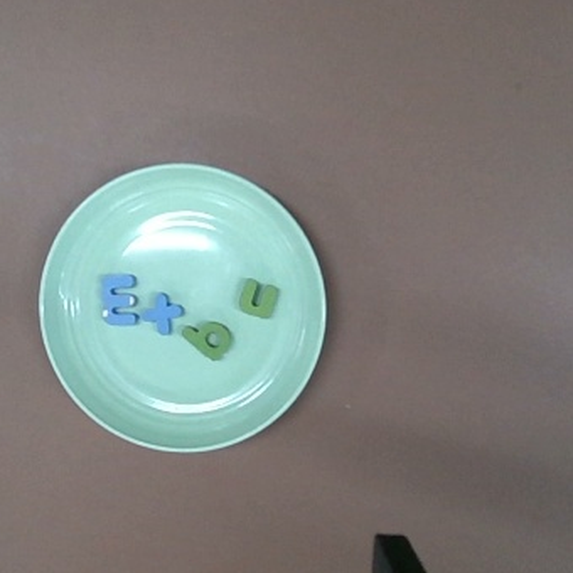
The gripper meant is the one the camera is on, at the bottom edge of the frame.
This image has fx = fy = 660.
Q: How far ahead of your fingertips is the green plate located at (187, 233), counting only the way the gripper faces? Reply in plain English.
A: Counting only the direction the gripper points, the green plate located at (187, 233) is ahead of the jaw tips by 12.0 in.
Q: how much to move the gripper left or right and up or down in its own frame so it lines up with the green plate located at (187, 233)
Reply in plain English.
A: The sideways and vertical offset from the gripper's axis to the green plate located at (187, 233) is 0.5 in to the left and 3.9 in up.
